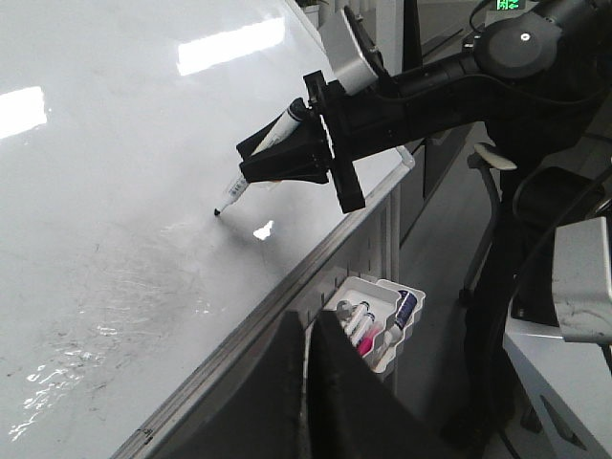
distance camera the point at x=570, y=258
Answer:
It's 209 millimetres away.
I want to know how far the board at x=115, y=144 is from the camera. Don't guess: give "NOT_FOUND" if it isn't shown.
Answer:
That's 412 millimetres.
